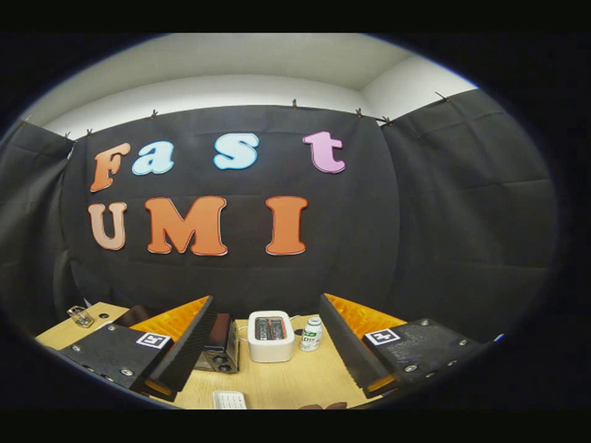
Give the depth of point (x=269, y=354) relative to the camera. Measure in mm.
430 mm
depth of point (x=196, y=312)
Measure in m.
0.107 m
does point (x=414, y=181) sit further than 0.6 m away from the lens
yes
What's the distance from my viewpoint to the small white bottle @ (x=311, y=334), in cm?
50.2 cm
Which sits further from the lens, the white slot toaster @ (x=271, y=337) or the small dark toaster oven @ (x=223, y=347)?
the white slot toaster
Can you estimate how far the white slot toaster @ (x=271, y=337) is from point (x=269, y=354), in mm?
58 mm
